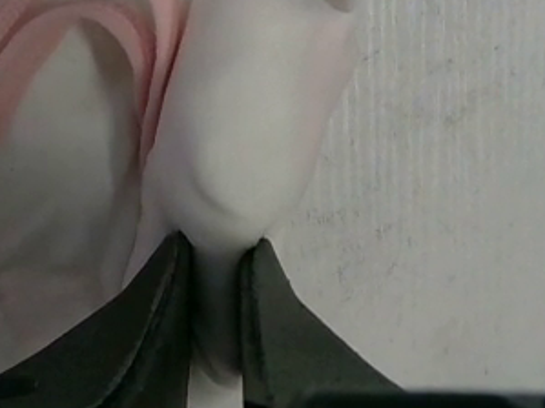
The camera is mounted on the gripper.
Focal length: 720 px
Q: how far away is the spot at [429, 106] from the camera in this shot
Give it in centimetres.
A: 19 centimetres.
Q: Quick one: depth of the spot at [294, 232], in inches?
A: 7 inches.
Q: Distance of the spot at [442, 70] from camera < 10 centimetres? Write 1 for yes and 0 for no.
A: 0
